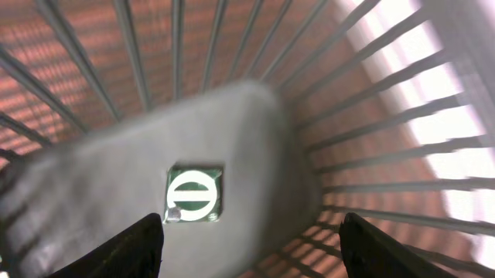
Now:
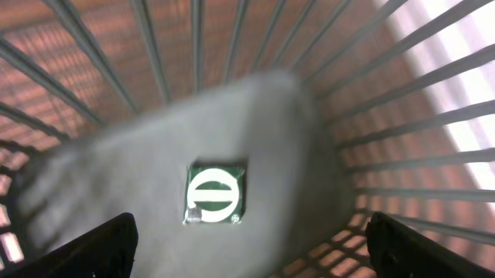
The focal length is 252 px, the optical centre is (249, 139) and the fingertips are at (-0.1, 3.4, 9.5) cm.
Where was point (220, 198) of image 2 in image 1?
[198, 198]
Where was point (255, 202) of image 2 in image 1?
[232, 201]
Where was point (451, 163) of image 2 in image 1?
[401, 159]
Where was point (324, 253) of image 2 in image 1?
[296, 247]
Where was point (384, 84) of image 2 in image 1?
[345, 91]
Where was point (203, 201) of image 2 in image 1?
[182, 201]
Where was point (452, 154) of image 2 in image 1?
[402, 150]
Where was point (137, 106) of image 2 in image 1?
[119, 113]
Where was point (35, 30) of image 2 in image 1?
[32, 42]
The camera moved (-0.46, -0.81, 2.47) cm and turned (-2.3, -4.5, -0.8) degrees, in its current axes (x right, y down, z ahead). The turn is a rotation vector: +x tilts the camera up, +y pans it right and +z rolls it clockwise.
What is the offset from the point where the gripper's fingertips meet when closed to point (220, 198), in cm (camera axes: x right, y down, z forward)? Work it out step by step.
Same point in image 1: (198, 198)
Lens distortion: small, but there's too little parallax to triangulate reliably
Estimated depth ≈ 29.7 cm
Right of the camera = (x − centre x) × depth ÷ focal length = (220 − 249) × 29.7 ÷ 252 = -3.4 cm
Down from the camera = (y − centre y) × depth ÷ focal length = (198 − 139) × 29.7 ÷ 252 = 7.0 cm
Offset = (right, down, depth) − fingertips = (-3.4, 7.0, 29.7) − (-0.1, 3.4, 9.5) = (-3.3, 3.6, 20.2) cm
Would the fingertips close on that exact spot? no
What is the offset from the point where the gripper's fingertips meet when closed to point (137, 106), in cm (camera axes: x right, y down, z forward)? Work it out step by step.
Same point in image 1: (119, 113)
Lens distortion: small
Without the rotation = (119, 113) rotated by (2.3, 4.5, 0.8) degrees = (143, 102)
Parallax in x = 143 − 137 = 6 px, too small to triangulate
Estimated depth ≈ 25.9 cm
Right of the camera = (x − centre x) × depth ÷ focal length = (137 − 249) × 25.9 ÷ 252 = -11.5 cm
Down from the camera = (y − centre y) × depth ÷ focal length = (106 − 139) × 25.9 ÷ 252 = -3.4 cm
Offset = (right, down, depth) − fingertips = (-11.5, -3.4, 25.9) − (-0.1, 3.4, 9.5) = (-11.4, -6.8, 16.4) cm
Would the fingertips close on that exact spot? no
